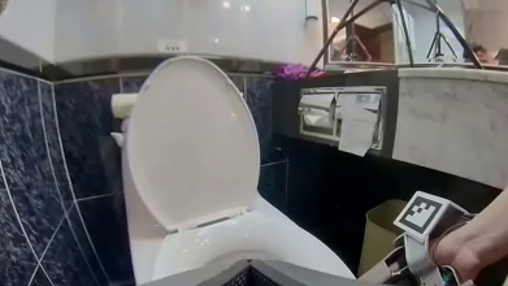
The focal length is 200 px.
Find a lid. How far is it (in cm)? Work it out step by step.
Position in the image: (191, 154)
Edges: (127, 158), (252, 123)
Size in pixels = √((252 − 127)² + (158 − 123)²) = 130 px
Real size ≈ 34.7 cm
Depth = focal length × real size / size in pixels = 200 × 34.7 / 130 = 53.4 cm
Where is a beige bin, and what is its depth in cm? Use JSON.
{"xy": [378, 234], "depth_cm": 58.0}
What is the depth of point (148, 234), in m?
0.47
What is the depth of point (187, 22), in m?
0.61
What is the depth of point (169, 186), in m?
0.47
